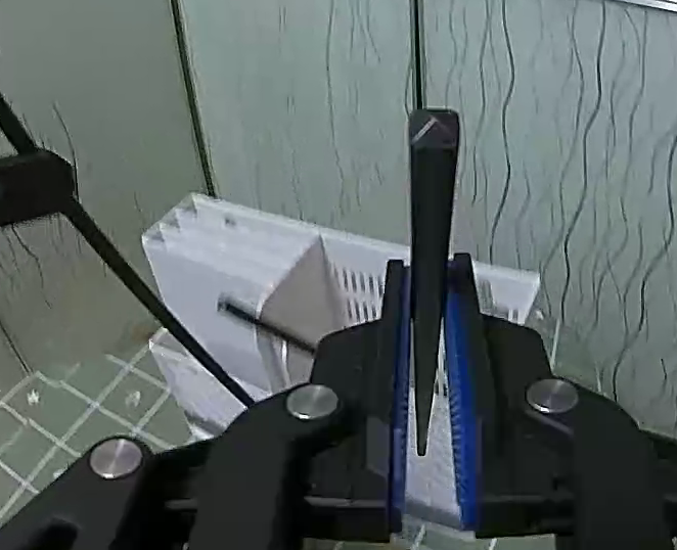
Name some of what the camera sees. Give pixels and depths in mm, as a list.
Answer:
- holder [233,264]: 372 mm

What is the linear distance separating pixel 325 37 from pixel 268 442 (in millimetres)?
699

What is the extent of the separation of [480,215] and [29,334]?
0.717 metres

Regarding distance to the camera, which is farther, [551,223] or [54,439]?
[551,223]

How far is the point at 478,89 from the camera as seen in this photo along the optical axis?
611 mm

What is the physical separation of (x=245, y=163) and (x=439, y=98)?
417 mm

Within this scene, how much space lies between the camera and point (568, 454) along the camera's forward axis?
2.98 inches

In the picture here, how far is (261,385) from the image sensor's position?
0.400 meters

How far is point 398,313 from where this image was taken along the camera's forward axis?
0.109 m

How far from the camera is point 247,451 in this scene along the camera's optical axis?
7.8 centimetres

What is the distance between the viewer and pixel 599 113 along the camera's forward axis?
534 mm

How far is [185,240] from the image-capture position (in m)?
0.391

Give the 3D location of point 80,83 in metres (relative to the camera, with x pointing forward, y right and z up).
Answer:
(0.827, -0.381, 0.256)

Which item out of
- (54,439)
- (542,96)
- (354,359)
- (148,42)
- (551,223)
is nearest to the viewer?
(354,359)

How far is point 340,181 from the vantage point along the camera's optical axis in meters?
0.845

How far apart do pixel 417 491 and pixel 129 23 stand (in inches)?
30.19

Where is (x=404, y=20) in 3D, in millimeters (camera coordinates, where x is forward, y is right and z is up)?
(619, 67, 266)

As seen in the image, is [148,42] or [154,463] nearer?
[154,463]
